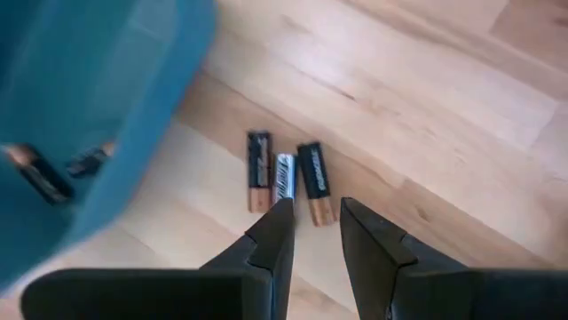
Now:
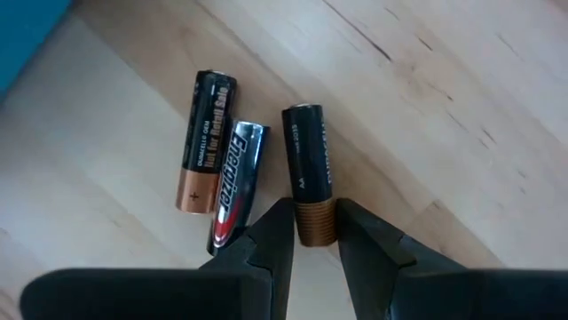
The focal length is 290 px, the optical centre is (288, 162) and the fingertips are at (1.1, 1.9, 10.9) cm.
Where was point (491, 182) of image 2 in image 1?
[440, 160]
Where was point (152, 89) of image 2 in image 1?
[222, 148]
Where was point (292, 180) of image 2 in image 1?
[306, 187]
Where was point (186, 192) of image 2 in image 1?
[254, 202]
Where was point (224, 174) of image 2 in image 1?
[278, 187]
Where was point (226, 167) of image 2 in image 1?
[278, 182]
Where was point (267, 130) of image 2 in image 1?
[296, 157]
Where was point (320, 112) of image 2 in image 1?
[318, 144]
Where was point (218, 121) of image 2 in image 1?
[265, 157]
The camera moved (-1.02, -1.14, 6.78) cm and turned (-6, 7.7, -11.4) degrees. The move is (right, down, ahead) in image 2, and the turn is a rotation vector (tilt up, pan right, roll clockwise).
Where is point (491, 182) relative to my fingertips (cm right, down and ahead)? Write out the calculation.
Match in image 1: (440, 160)
Lens distortion: small
With the camera's turn undone = (440, 160) rotated by (6, -7.7, 11.4) degrees = (394, 155)
Parallax in x = 394 - 491 = -97 px
Pixels from centre = 394 - 288 = 106 px
Depth = (focal length * move right - pixels from centre * move ahead) / parallax = (290 * (-1.02) - 106 * 6.78) / (-97) = (-295.8 - 718.68) / (-97) = -1014.48 / (-97) = 10.5 cm
Right of the camera = (x - centre x) * depth / focal length = (491 - 288) * 10.5 / 290 = 7.3 cm
Down from the camera = (y - centre y) * depth / focal length = (182 - 162) * 10.5 / 290 = 0.7 cm
Offset = (right, down, depth) - fingertips = (7.3, 0.7, 10.5) - (1.1, 1.9, 10.9) = (6.2, -1.2, -0.4) cm
Between the fingers? no
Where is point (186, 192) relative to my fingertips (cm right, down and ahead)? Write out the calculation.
Match in image 1: (254, 202)
Lens distortion: small
With the camera's turn undone = (254, 202) rotated by (6, -7.7, 11.4) degrees = (210, 161)
Parallax in y = 161 - 192 = -31 px
Pixels from centre = 161 - 162 = -1 px
Depth = (focal length * move down - pixels from centre * move ahead) / parallax = (290 * (-1.14) - (-1) * 6.78) / (-31) = (-330.6 - (-6.78)) / (-31) = -323.82 / (-31) = 10.4 cm
Right of the camera = (x - centre x) * depth / focal length = (186 - 288) * 10.4 / 290 = -3.7 cm
Down from the camera = (y - centre y) * depth / focal length = (192 - 162) * 10.4 / 290 = 1.1 cm
Offset = (right, down, depth) - fingertips = (-3.7, 1.1, 10.4) - (1.1, 1.9, 10.9) = (-4.8, -0.8, -0.5) cm
Between the fingers? maybe
